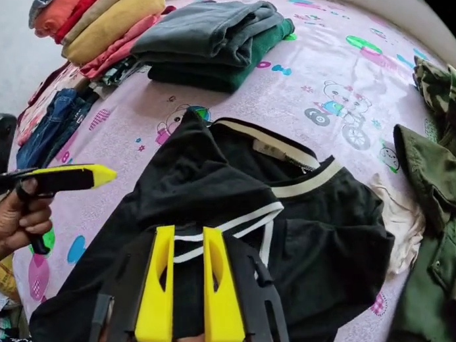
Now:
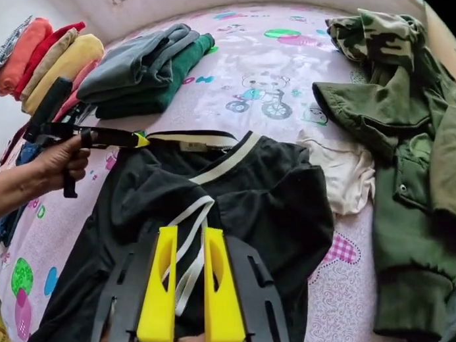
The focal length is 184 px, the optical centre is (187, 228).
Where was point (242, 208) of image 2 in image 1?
[306, 238]
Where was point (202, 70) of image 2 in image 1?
[279, 58]
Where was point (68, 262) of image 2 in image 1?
[99, 234]
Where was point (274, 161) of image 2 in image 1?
[348, 199]
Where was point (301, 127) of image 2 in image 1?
[376, 169]
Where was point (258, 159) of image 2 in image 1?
[334, 192]
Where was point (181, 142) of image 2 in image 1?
[257, 140]
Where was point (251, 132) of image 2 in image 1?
[332, 158]
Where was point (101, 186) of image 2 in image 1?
[148, 160]
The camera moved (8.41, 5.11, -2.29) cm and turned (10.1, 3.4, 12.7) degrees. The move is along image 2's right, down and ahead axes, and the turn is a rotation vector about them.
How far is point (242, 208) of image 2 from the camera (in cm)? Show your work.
In image 1: (306, 238)
Lens distortion: too large to triangulate
Depth by eye ≈ 26.8 cm
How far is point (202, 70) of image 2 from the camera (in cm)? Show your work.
In image 1: (279, 58)
Lens distortion: too large to triangulate
Depth by eye ≈ 45.6 cm
